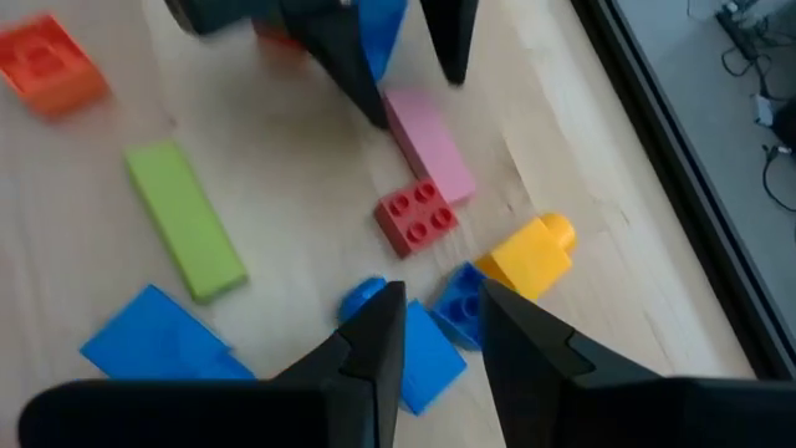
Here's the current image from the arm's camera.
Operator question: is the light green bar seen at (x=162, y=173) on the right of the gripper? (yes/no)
No
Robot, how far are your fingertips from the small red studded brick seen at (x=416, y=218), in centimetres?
About 9.7 centimetres.
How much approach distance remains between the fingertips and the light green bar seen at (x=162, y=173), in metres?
0.081 metres from the fingertips.
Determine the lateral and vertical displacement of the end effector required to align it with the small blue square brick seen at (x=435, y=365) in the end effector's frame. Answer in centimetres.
It's 0.5 centimetres right and 6.0 centimetres down.
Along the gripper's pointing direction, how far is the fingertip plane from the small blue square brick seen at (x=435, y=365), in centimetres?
Around 4.5 centimetres to go.
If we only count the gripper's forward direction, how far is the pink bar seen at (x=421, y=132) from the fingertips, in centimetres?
Looks like 13.2 centimetres.
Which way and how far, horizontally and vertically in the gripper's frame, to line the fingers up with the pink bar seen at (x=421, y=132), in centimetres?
It's 0.1 centimetres right and 2.5 centimetres up.
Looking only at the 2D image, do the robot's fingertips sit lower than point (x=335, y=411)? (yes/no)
No.
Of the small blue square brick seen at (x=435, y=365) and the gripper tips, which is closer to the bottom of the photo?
The small blue square brick seen at (x=435, y=365) is closer to the bottom edge than the gripper tips.
